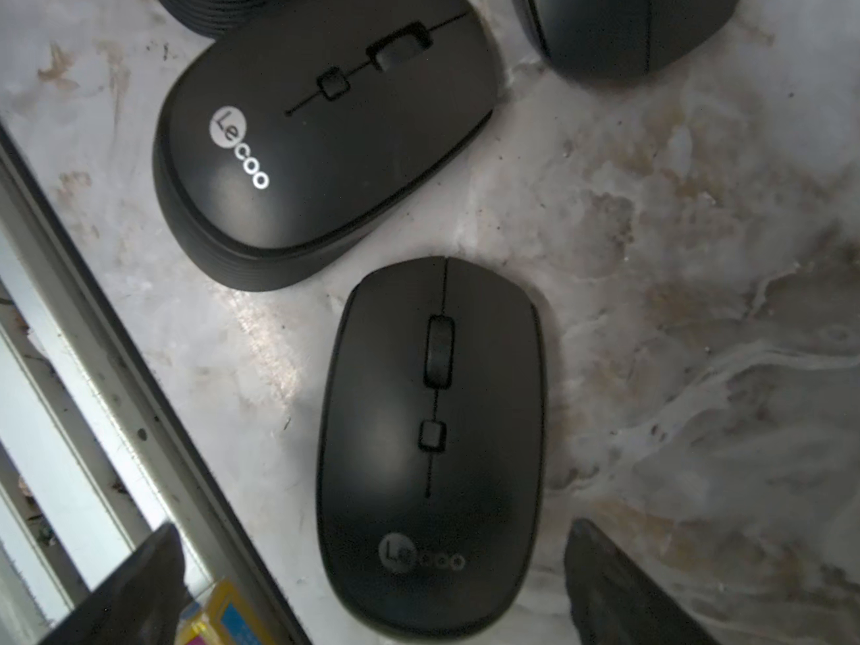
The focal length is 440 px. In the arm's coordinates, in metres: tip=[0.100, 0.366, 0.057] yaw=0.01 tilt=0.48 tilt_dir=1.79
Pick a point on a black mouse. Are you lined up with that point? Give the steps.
Black mouse: pixel (427, 443)
Going straight down, the gripper lands at: (384, 519)
Gap right in the image ≈ 0.010 m
Gap up in the image ≈ 0.017 m
Image right, in the arm's axes = (cos(yaw), sin(yaw)) = (cos(0.01), sin(0.01)) = (1.000, 0.010)
Image up, in the arm's axes = (-sin(yaw), cos(yaw)) = (-0.010, 1.000)
Move = gap right · image right + gap up · image up = 0.010 · (1.000, 0.010) + 0.017 · (-0.010, 1.000) = (0.010, 0.017) m
New position = tip + move = (0.100, 0.366) + (0.010, 0.017) = (0.110, 0.383) m
Distance to move = √(0.010² + 0.017²) = 0.01972 m
Lined up (within 0.02 m)? 0.01972 < 0.02, so yes
